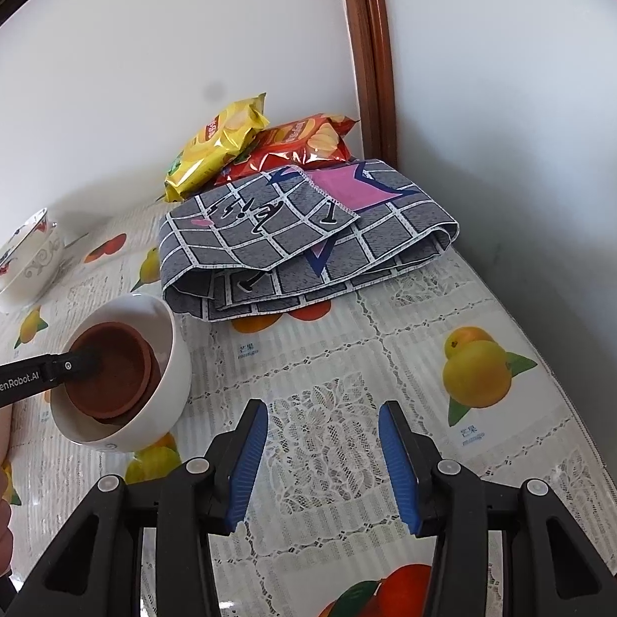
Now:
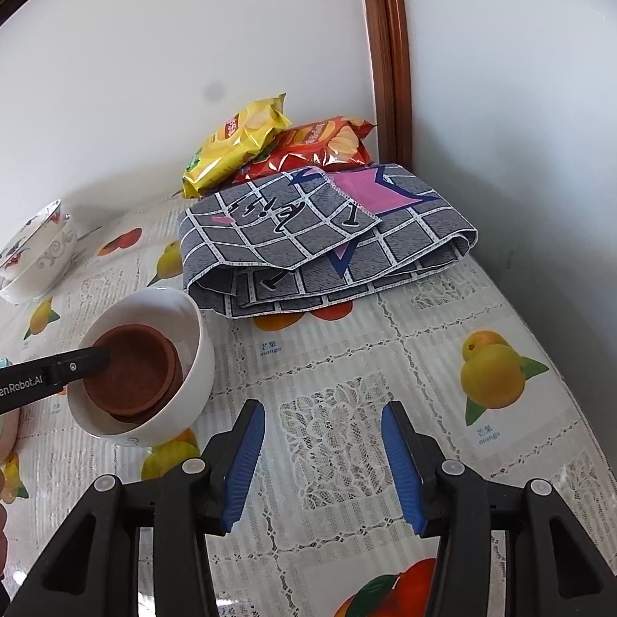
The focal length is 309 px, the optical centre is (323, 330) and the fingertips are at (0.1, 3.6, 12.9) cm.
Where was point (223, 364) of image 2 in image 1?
[202, 368]
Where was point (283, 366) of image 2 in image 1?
[260, 368]
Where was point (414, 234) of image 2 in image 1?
[393, 229]
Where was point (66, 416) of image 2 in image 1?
[53, 424]
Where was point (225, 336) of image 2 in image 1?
[204, 340]
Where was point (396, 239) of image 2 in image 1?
[375, 235]
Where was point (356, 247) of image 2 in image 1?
[334, 245]
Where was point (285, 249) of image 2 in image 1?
[262, 250]
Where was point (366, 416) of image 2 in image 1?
[344, 418]
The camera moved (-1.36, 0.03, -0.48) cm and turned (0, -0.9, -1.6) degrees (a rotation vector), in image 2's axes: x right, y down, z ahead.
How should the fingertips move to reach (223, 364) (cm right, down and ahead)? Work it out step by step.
In image 1: (202, 368)
Lens distortion: too large to triangulate
Depth by eye ~ 23.2 cm
Right of the camera ~ -7.8 cm
Down from the camera ~ 2.7 cm
Offset = (right, down, depth) - fingertips = (-7.8, 2.7, 23.2) - (0.1, 3.6, 12.9) = (-7.9, -0.9, 10.3) cm
Between the fingers? no
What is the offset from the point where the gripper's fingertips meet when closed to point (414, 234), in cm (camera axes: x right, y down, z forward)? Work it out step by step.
In image 1: (393, 229)
Lens distortion: too large to triangulate
Depth by eye ~ 24.1 cm
Right of the camera ~ 7.6 cm
Down from the camera ~ -8.1 cm
Offset = (right, down, depth) - fingertips = (7.6, -8.1, 24.1) - (0.1, 3.6, 12.9) = (7.5, -11.7, 11.2) cm
Between the fingers? no
